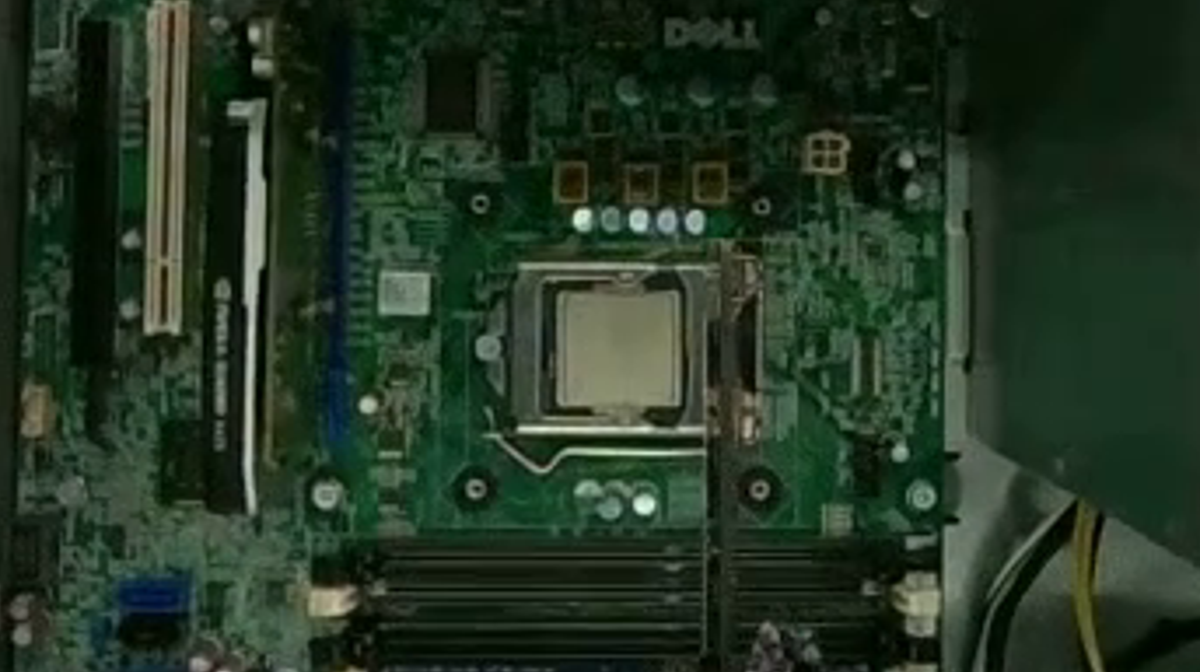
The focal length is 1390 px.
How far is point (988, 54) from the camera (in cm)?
36.8
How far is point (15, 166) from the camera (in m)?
0.363
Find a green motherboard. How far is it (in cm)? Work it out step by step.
Position in the image: (421, 243)
Edges: (25, 315), (945, 350)
Size in pixels = √((945 − 25)² + (350 − 315)²) = 921 px
Actual size ≈ 24.4 cm
Distance from the camera = focal length × actual size / size in pixels = 1390 × 24.4 / 921 = 36.8 cm
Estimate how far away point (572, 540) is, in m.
0.365
